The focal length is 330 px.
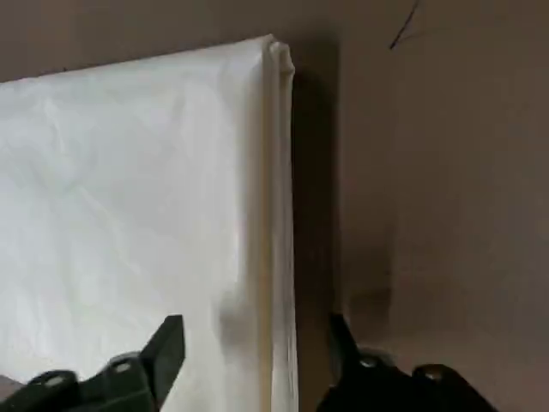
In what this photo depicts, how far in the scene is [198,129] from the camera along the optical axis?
144mm

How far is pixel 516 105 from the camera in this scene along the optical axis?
114mm

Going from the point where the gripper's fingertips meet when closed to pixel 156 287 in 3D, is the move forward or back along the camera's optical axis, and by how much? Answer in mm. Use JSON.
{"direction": "forward", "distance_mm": 30}

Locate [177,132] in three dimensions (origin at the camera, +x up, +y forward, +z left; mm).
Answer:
(34, 152, 45)

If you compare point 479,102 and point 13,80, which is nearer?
point 479,102

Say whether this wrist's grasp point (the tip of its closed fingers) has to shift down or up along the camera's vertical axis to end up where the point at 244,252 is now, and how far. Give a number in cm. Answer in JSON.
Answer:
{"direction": "up", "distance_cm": 3.6}

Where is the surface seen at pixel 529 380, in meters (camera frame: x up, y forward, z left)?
(-0.068, 0.130, -0.100)

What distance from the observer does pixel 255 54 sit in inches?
4.81

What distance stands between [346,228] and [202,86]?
87 mm

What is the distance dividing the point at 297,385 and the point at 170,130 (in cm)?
14.2

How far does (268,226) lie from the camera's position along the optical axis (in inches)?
5.35

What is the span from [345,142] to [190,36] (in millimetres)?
93

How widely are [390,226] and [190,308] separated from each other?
10.8cm

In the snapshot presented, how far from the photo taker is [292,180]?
0.155m

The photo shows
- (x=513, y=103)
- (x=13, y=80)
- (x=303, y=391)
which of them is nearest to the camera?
(x=513, y=103)

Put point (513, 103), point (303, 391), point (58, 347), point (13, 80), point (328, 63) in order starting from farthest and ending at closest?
1. point (58, 347)
2. point (13, 80)
3. point (303, 391)
4. point (328, 63)
5. point (513, 103)

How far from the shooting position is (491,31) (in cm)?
11.3

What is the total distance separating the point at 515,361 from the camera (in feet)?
0.429

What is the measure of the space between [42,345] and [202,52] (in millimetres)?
261

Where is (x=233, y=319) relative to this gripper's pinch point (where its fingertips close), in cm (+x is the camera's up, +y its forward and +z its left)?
(0.3, -0.3, 1.1)

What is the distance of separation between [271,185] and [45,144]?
16.2cm

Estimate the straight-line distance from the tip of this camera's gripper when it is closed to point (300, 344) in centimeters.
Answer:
3.1

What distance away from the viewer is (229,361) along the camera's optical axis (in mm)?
159

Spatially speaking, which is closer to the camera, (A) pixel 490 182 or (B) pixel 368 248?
(A) pixel 490 182

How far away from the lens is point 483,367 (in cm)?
13.6

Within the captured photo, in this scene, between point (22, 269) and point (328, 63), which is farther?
point (22, 269)

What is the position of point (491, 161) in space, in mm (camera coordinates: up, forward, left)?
(17, 121, -79)
